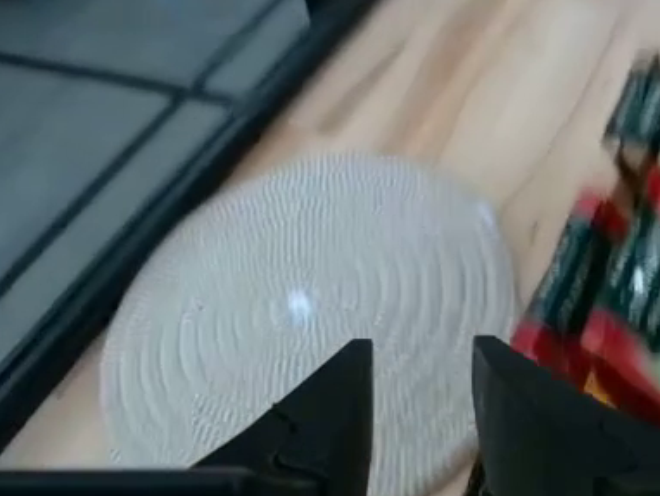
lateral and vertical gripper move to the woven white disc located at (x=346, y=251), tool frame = 2.4 cm to the left, 3.0 cm down
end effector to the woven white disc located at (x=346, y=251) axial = 16.1 cm
